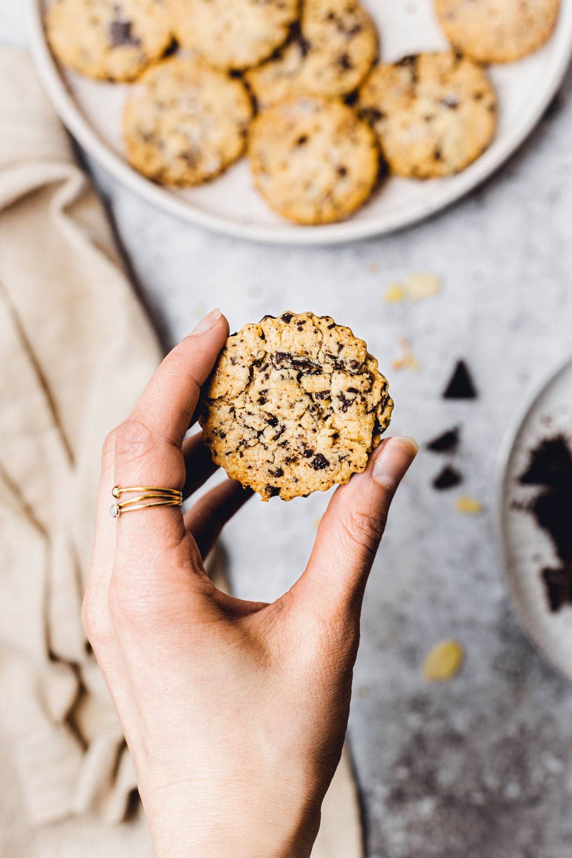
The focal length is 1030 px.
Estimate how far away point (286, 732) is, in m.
0.29
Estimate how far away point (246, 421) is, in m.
0.30
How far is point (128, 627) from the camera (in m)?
0.29
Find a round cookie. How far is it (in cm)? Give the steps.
Pixel: (293, 405)
Edges: (213, 456), (372, 357)
Span in the image = √((372 - 213)² + (456 - 357)²) = 187 px
Real span ≈ 5.5 cm
Depth = focal length · real span / span in the image = 1030 · 5.5 / 187 = 30.3 cm
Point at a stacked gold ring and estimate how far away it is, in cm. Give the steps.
Pixel: (145, 497)
Edges: (111, 505), (182, 494)
Span in the image = √((182 - 111)² + (505 - 494)²) = 72 px
Real span ≈ 1.9 cm
Depth = focal length · real span / span in the image = 1030 · 1.9 / 72 = 27.2 cm
